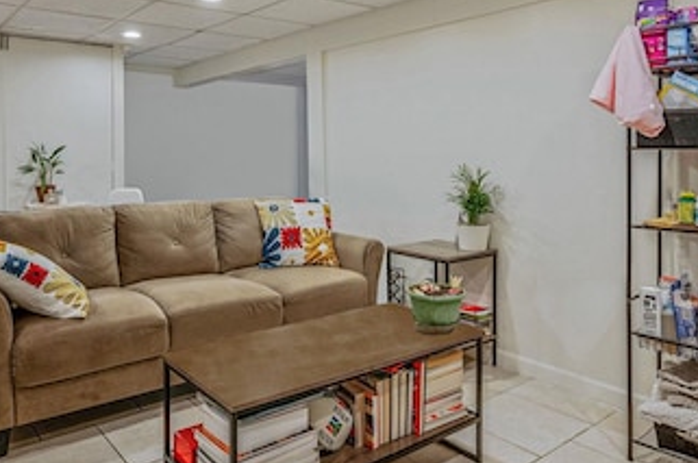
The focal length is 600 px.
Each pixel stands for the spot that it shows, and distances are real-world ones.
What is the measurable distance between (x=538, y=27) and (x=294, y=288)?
6.67ft

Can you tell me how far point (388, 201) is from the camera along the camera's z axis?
445cm

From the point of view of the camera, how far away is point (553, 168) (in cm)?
342

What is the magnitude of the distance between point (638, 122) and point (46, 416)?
2.80 metres

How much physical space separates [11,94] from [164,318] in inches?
128

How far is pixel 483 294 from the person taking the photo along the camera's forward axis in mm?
3880

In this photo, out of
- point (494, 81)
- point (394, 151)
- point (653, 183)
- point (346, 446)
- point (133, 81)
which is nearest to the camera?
point (346, 446)

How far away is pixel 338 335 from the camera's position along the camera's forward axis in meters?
2.46

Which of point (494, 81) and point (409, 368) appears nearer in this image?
point (409, 368)

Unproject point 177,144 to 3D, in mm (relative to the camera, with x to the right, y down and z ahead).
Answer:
(-2098, -1070, 6979)

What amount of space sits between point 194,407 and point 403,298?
166 centimetres

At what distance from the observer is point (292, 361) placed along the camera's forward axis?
2.14 meters

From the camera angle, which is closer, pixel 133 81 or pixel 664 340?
pixel 664 340

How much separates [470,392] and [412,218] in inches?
53.5

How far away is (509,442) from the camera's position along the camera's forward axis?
2842mm

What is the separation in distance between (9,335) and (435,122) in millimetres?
2815

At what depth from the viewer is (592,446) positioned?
284 cm

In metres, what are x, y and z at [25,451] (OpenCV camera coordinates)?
(-1.41, 0.94, 2.57)

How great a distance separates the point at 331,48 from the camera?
470cm

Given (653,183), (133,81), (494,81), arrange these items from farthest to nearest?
1. (133,81)
2. (494,81)
3. (653,183)

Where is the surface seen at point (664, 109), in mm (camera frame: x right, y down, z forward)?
(1278, -513, 2532)

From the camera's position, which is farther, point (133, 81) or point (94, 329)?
point (133, 81)

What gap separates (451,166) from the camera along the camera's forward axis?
156 inches
